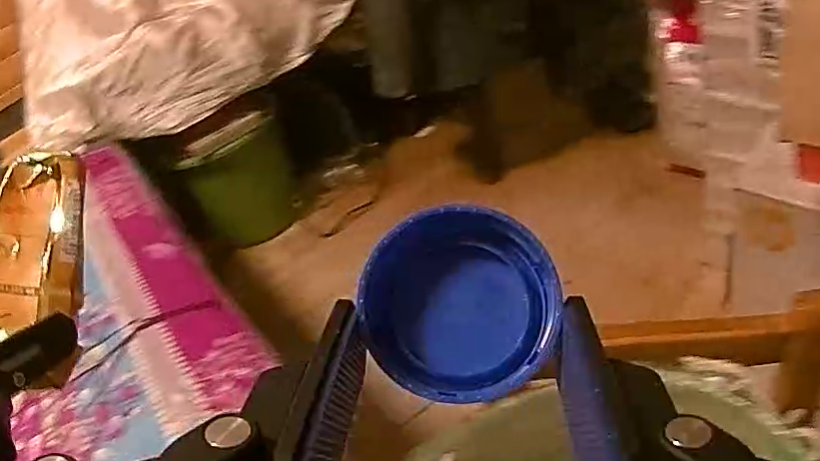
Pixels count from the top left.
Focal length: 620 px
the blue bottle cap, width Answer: 4.0 centimeters
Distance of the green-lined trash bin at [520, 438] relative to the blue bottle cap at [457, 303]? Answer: 26.3 centimeters
